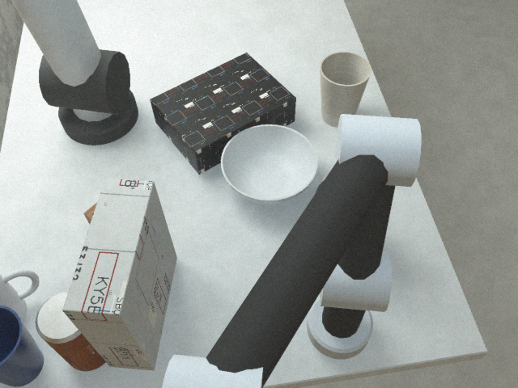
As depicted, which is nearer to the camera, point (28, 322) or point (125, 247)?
point (125, 247)

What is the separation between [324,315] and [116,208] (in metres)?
0.30

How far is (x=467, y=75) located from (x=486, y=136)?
29.7cm

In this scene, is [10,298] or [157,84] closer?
[10,298]

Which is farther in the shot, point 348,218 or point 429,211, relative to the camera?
point 429,211

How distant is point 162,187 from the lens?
2.854 ft

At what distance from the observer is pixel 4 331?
2.220 feet

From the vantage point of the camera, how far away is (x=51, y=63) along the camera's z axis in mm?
798

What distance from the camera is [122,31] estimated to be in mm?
1110

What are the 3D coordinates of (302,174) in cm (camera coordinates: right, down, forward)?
(7.3, -3.3, 86.2)

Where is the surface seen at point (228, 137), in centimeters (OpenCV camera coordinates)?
(-5.1, -9.5, 86.1)

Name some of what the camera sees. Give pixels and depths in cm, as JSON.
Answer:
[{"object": "bowl", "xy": [269, 163], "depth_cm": 89.1}, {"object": "mug", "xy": [13, 296], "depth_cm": 70.6}]

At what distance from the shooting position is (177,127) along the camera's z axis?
86.4 centimetres

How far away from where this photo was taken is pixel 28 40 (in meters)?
1.10

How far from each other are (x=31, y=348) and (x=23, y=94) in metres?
0.55

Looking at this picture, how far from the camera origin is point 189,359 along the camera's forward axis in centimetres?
40.5

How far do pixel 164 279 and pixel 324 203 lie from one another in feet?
1.13

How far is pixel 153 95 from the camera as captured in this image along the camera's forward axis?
3.269 feet
